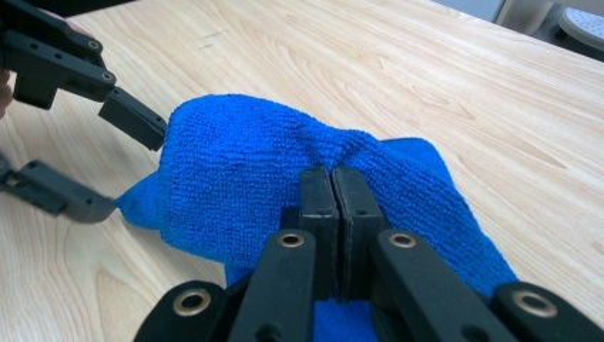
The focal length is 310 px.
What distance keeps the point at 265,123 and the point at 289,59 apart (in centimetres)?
20.6

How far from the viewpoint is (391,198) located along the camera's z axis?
10.4 cm

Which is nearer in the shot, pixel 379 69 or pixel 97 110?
pixel 97 110

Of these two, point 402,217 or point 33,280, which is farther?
point 33,280

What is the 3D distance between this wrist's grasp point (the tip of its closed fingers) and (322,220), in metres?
0.034

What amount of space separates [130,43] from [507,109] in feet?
1.260

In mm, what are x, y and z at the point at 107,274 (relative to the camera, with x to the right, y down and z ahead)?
(-106, 56, 168)

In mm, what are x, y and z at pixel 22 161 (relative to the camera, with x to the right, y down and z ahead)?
(-202, -7, 223)

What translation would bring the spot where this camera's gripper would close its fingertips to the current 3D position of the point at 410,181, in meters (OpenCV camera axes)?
(0.028, -0.005, -0.009)

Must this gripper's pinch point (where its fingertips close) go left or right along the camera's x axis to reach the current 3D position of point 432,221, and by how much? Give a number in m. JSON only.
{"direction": "right", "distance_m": 0.036}

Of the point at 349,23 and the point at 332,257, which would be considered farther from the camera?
the point at 349,23

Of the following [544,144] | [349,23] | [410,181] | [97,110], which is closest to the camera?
[410,181]

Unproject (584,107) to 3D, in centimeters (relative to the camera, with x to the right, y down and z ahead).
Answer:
(25.0, -5.7, 27.0)

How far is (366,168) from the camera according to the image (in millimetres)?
109

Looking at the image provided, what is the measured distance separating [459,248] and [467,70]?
262 millimetres

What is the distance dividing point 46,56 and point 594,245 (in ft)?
1.062

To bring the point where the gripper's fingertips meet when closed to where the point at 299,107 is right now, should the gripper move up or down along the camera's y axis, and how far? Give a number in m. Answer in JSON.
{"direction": "up", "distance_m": 0.063}

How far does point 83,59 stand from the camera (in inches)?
7.00

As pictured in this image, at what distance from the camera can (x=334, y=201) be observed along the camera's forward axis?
0.283ft

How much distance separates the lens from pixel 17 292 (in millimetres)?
162

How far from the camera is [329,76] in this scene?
0.978ft

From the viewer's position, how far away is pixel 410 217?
0.338ft

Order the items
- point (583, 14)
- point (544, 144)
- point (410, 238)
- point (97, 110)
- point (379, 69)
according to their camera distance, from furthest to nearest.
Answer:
point (583, 14) > point (379, 69) > point (97, 110) > point (544, 144) > point (410, 238)

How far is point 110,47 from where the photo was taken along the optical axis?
330mm

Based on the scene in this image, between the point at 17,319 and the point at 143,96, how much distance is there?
185 mm

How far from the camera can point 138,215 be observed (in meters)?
0.171

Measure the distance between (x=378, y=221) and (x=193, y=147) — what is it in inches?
3.24
